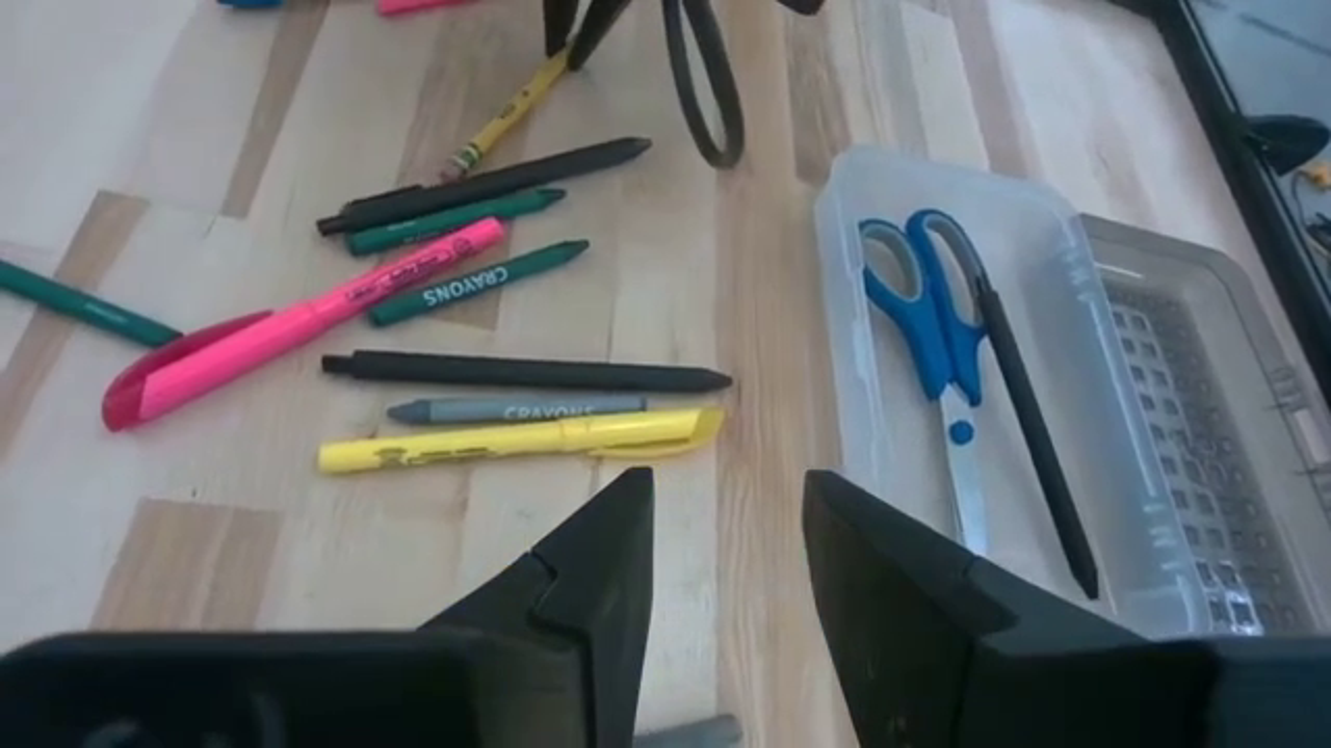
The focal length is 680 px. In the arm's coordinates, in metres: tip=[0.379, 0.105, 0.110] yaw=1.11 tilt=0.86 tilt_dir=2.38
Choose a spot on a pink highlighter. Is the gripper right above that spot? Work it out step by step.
Pink highlighter: at (181, 370)
Spot straight below the gripper: (573, 598)
Gap right in the image ≈ -0.124 m
Gap up in the image ≈ 0.058 m
Image right, in the arm's axes = (cos(yaw), sin(yaw)) = (cos(1.11), sin(1.11)) = (0.445, 0.896)
Image up, in the arm's axes = (-sin(yaw), cos(yaw)) = (-0.896, 0.445)
Move = gap right * image right + gap up * image up = -0.124 * (0.445, 0.896) + 0.058 * (-0.896, 0.445) = (-0.107, -0.085) m
Target = tip + move = (0.379, 0.105) + (-0.107, -0.085) = (0.272, 0.020) m
Length of the move = sqrt((-0.107)^2 + (-0.085)^2) = 0.137 m
Lined up (within 0.02 m)? 0.137 >= 0.02, so no
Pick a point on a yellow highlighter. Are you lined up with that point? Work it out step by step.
Yellow highlighter: at (649, 435)
Spot straight below the gripper: (573, 598)
Gap right in the image ≈ 0.023 m
Gap up in the image ≈ 0.056 m
Image right, in the arm's axes = (cos(yaw), sin(yaw)) = (cos(1.11), sin(1.11)) = (0.445, 0.896)
Image up, in the arm's axes = (-sin(yaw), cos(yaw)) = (-0.896, 0.445)
Move = gap right * image right + gap up * image up = 0.023 * (0.445, 0.896) + 0.056 * (-0.896, 0.445) = (-0.040, 0.046) m
Target = tip + move = (0.379, 0.105) + (-0.040, 0.046) = (0.339, 0.151) m
Length of the move = sqrt((-0.040)^2 + 0.046^2) = 0.061 m
Lined up (within 0.02 m)? 0.061 >= 0.02, so no
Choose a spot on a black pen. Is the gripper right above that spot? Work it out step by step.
Black pen: at (412, 200)
Spot straight below the gripper: (573, 598)
Gap right in the image ≈ -0.071 m
Gap up in the image ≈ 0.139 m
Image right, in the arm's axes = (cos(yaw), sin(yaw)) = (cos(1.11), sin(1.11)) = (0.445, 0.896)
Image up, in the arm's axes = (-sin(yaw), cos(yaw)) = (-0.896, 0.445)
Move = gap right * image right + gap up * image up = -0.071 * (0.445, 0.896) + 0.139 * (-0.896, 0.445) = (-0.156, -0.002) m
Target = tip + move = (0.379, 0.105) + (-0.156, -0.002) = (0.223, 0.103) m
Length of the move = sqrt((-0.156)^2 + (-0.002)^2) = 0.156 m
Lined up (within 0.02 m)? 0.156 >= 0.02, so no
